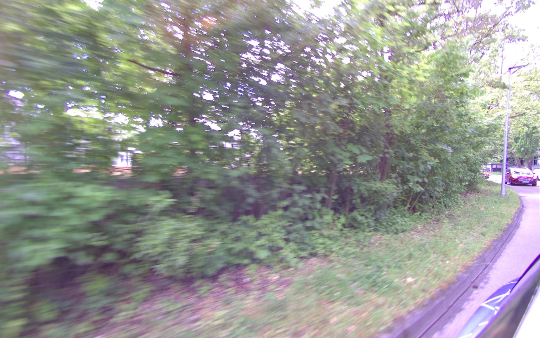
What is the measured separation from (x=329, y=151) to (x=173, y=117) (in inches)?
93.0

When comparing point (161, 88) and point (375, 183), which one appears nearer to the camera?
point (161, 88)

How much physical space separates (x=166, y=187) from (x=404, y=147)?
6246 millimetres

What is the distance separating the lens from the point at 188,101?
304 cm

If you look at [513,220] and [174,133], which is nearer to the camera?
[174,133]

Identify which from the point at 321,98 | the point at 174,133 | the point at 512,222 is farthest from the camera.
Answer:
the point at 512,222

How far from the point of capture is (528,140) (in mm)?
38813

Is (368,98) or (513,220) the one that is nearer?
(368,98)

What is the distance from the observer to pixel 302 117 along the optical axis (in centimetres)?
343

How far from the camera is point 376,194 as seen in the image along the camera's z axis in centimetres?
565

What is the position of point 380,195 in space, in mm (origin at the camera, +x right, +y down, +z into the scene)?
(2254, 568, 5510)

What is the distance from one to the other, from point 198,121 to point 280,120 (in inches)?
50.5

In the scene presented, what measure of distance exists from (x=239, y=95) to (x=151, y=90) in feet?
3.28

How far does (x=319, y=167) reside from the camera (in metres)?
5.03

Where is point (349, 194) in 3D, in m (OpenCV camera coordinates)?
(1.65, 0.54, 5.52)

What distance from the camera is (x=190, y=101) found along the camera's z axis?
120 inches

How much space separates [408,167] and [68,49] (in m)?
6.29

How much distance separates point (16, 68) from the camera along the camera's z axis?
6.13 ft

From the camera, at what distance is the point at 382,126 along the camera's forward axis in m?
5.91

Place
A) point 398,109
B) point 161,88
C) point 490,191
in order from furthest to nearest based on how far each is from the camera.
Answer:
1. point 490,191
2. point 398,109
3. point 161,88

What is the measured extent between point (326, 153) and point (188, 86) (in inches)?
86.9

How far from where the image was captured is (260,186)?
4.09m

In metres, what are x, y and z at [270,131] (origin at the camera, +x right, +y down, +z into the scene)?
(0.05, -0.44, 3.66)
